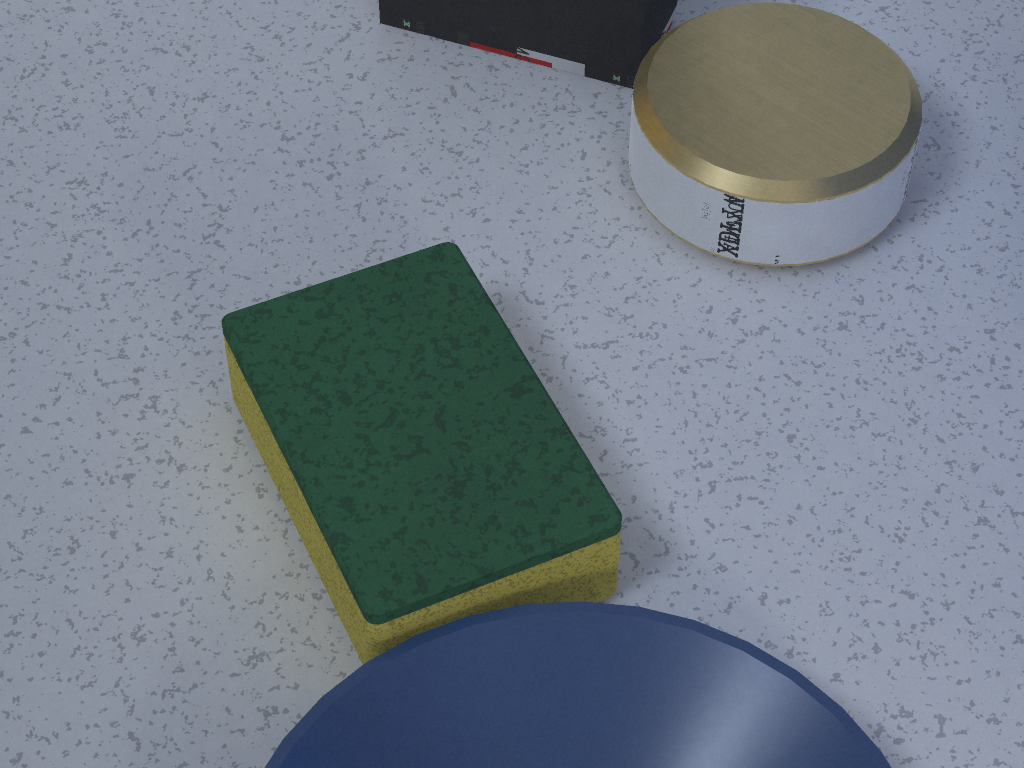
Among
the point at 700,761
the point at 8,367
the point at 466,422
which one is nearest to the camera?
the point at 700,761

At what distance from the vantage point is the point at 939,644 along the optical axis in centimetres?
53.7

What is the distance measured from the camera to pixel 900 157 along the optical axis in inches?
23.81

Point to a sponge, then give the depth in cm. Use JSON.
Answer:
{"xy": [418, 450], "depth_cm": 53.3}

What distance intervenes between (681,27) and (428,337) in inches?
5.64

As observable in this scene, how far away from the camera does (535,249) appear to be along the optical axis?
0.624 m

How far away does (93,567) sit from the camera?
0.551 metres

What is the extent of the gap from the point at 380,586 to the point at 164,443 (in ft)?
0.330

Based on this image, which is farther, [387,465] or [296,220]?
[296,220]

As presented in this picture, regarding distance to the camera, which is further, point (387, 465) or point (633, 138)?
point (633, 138)

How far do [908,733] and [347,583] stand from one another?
14.3 cm

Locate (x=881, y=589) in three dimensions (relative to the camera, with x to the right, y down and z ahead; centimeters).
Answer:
(9.6, 5.3, 54.7)

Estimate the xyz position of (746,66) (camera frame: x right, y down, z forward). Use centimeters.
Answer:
(6.9, -9.4, 62.4)

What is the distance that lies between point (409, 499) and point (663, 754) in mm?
88

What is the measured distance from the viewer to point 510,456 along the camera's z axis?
53.1 cm

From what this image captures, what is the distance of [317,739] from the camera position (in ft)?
1.620

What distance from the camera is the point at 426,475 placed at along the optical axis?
0.527 meters

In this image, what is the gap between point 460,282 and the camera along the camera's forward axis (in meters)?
0.569
